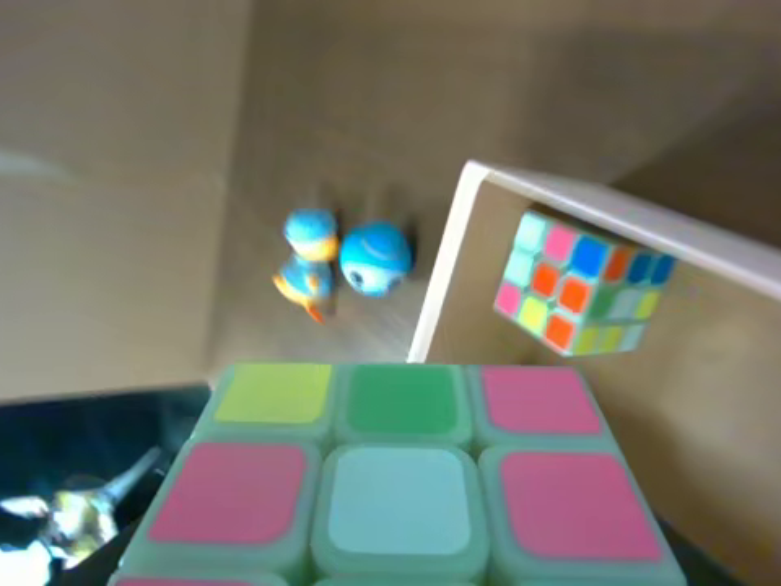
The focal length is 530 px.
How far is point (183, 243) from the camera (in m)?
0.88
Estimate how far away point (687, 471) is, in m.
0.26
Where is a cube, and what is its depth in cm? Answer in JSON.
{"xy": [399, 529], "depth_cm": 6.3}
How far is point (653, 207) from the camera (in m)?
0.27
